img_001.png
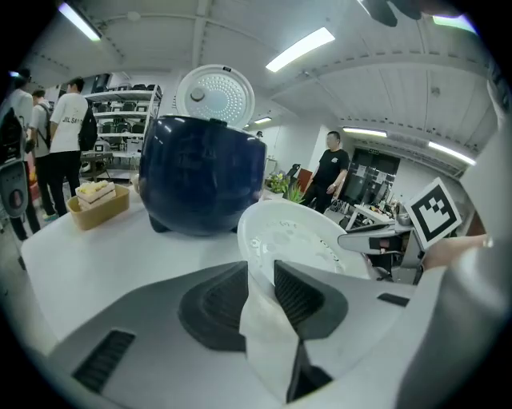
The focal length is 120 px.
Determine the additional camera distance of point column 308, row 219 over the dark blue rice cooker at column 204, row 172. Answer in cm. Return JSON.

{"result_cm": 6}

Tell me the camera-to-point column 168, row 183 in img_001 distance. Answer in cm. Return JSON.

{"result_cm": 14}

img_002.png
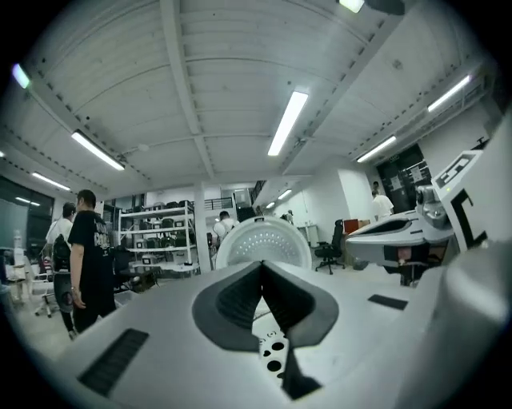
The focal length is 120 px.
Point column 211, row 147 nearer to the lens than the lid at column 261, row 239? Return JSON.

{"result": false}

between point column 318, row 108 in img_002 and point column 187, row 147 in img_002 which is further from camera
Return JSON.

{"result": "point column 187, row 147 in img_002"}

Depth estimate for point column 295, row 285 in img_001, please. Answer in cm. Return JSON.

{"result_cm": 7}

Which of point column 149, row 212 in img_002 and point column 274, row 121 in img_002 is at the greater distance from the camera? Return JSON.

{"result": "point column 149, row 212 in img_002"}

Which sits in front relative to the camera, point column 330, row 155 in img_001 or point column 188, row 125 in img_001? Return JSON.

{"result": "point column 188, row 125 in img_001"}

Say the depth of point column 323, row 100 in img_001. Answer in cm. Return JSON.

{"result_cm": 231}

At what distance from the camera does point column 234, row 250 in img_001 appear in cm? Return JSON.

{"result_cm": 23}

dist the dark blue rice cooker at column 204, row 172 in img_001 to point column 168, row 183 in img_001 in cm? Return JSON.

{"result_cm": 5}

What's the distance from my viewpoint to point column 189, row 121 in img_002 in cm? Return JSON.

{"result_cm": 132}

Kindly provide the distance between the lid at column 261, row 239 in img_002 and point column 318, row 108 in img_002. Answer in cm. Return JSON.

{"result_cm": 229}

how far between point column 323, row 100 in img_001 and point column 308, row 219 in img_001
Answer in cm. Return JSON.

{"result_cm": 368}

